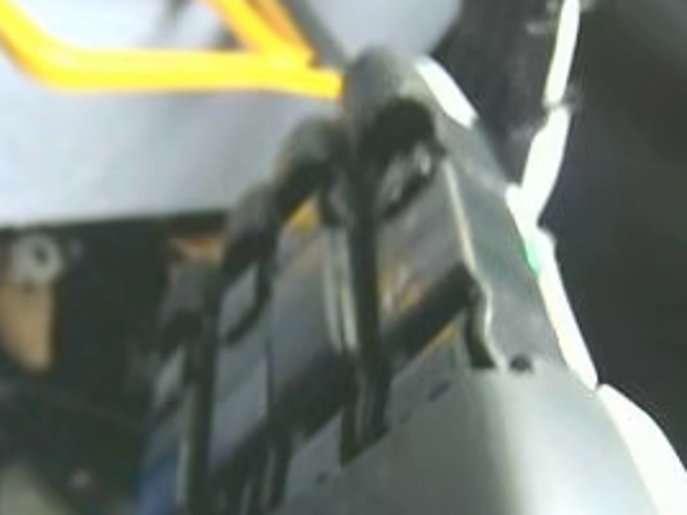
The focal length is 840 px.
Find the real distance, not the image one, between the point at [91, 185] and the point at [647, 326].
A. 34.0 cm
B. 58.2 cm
B
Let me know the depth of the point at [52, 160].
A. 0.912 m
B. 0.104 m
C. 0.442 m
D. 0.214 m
C
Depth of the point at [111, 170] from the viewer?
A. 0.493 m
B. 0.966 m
A
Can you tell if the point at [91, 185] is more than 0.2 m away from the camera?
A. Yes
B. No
A
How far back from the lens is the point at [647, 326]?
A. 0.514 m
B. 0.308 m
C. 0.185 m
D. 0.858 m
D
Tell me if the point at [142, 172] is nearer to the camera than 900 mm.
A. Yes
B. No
A
